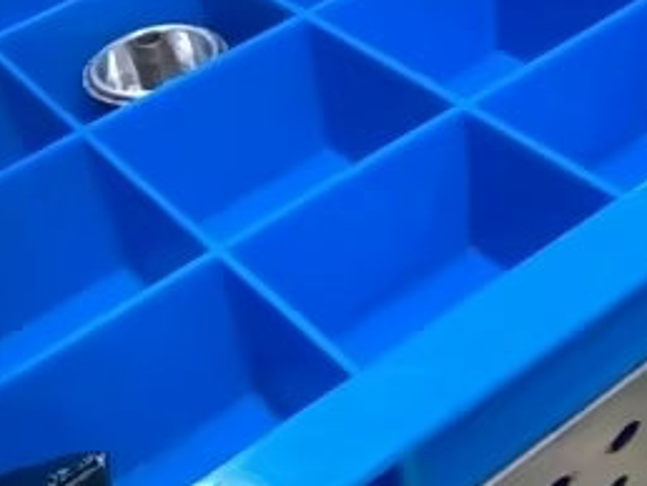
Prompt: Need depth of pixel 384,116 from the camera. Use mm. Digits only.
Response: 214

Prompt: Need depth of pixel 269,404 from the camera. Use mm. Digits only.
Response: 185

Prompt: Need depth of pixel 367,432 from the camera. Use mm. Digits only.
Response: 118

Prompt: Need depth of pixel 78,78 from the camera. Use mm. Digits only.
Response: 243

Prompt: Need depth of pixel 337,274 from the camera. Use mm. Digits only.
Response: 194

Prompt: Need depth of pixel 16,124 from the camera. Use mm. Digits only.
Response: 233

